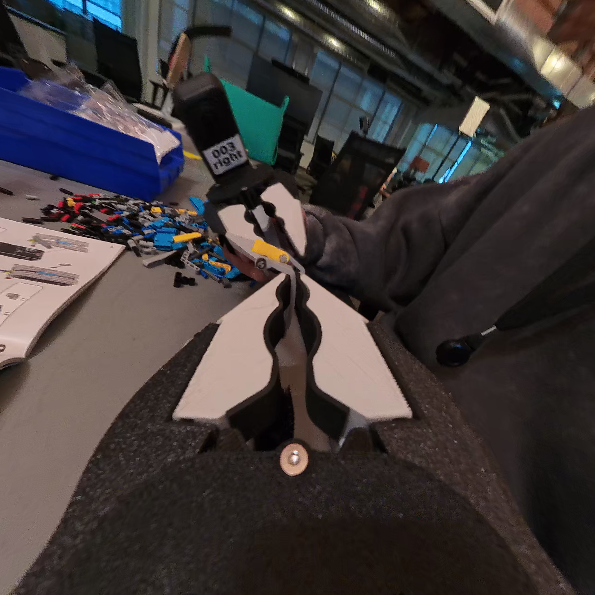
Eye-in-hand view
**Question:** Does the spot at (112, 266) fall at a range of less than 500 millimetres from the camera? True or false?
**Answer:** True.

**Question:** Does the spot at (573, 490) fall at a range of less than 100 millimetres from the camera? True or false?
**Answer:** False.

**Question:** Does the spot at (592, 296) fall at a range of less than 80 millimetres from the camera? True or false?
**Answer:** False.

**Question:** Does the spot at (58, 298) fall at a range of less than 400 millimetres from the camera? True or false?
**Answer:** True.

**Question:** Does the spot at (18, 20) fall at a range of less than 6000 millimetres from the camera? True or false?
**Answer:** True.

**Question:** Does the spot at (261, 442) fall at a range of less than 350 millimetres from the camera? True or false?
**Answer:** True.

